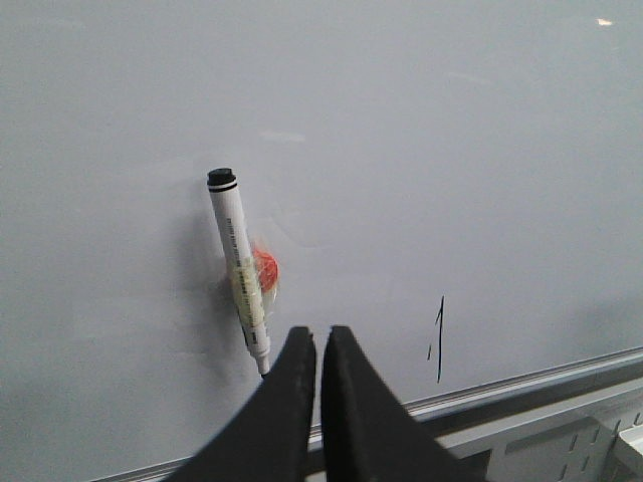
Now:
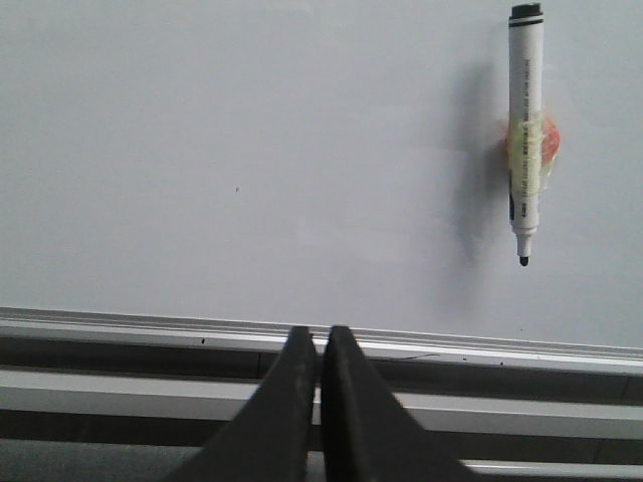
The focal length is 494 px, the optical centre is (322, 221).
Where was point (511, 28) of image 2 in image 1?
[211, 192]
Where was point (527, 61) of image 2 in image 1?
[230, 219]
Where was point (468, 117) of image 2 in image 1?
[192, 263]
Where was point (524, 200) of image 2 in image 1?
[253, 330]
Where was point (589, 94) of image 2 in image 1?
[294, 227]
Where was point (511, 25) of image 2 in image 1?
[211, 190]
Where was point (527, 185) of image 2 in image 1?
[252, 317]
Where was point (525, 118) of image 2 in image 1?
[238, 265]
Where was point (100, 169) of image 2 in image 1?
out of view
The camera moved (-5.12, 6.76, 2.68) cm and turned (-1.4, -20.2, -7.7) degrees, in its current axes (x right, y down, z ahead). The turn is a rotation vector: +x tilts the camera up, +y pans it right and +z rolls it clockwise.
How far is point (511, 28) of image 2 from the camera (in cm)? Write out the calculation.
Match in image 1: (211, 192)
Lens distortion: small
With the camera's turn undone = (211, 192) rotated by (1.4, 20.2, 7.7) degrees = (392, 178)
Parallax in y = 178 - 28 = 150 px
Pixels from centre = 178 - 221 = -43 px
Depth = (focal length × move down - pixels from centre × move ahead) / parallax = (494 × 6.76 - (-43) × 2.68) / 150 = (3339.44 - (-115.24)) / 150 = 3454.68 / 150 = 23.0 cm
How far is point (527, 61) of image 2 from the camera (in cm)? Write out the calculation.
Match in image 1: (230, 219)
Lens distortion: small
With the camera's turn undone = (230, 219) rotated by (1.4, 20.2, 7.7) degrees = (407, 206)
Parallax in y = 206 - 61 = 145 px
Pixels from centre = 206 - 221 = -15 px
Depth = (focal length × move down - pixels from centre × move ahead) / parallax = (494 × 6.76 - (-15) × 2.68) / 145 = (3339.44 - (-40.2)) / 145 = 3379.64 / 145 = 23.3 cm
